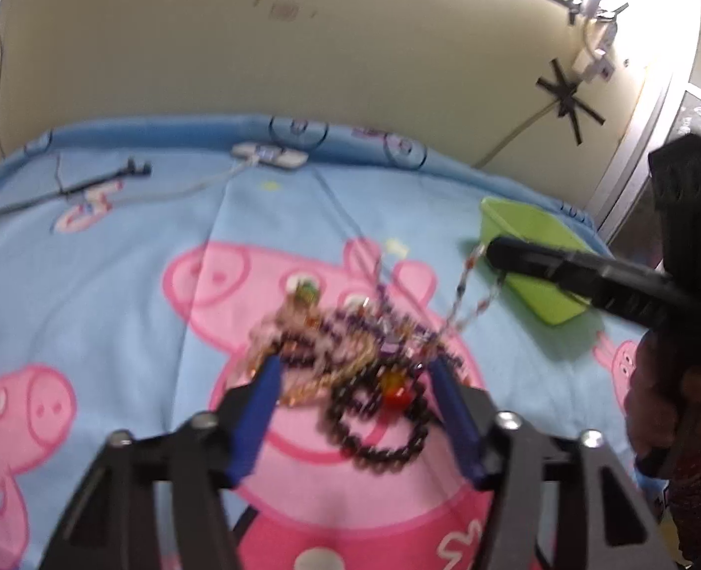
The distance from the camera to the point at [271, 487] is twelve centimetres.
The blue cartoon-pig bedsheet at [152, 233] has a depth from the camera of twenty-two centimetres.
The depth of the white charger at [271, 155] is thirty-six centimetres.
The point at [290, 366] appears at a camera distance of seventeen centimetres.
Of the point at [230, 479] and the point at [204, 258], the camera is closer to the point at [230, 479].
The point at [403, 154] has a depth from the camera of forty-one centimetres.
The estimated depth of the point at [522, 247] from the camera is fifteen centimetres.
